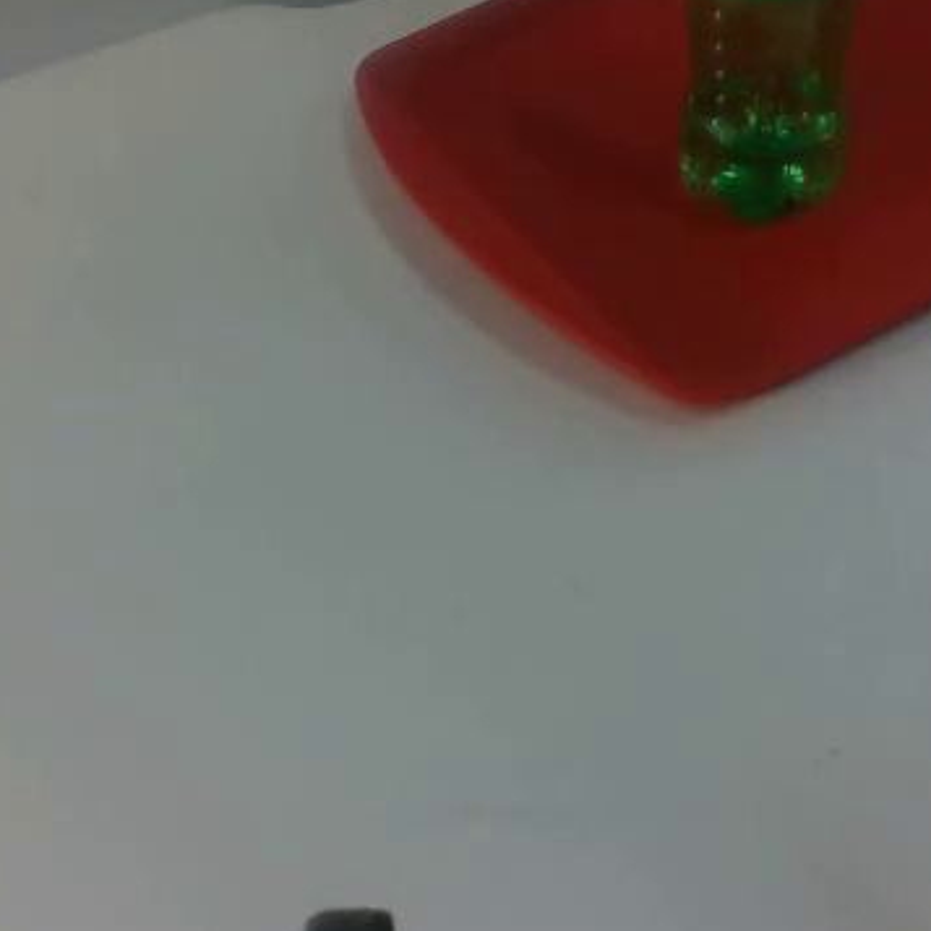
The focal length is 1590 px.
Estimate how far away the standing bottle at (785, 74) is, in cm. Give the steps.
Real span ~ 5.4 cm
Endpoints: (689, 74), (843, 74)
Span in pixels = 843 - 689 = 154 px
Distance = focal length * real span / span in pixels = 1590 * 5.4 / 154 = 55.8 cm
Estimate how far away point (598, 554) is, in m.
0.52
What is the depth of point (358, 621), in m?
0.51
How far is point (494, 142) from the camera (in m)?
0.65
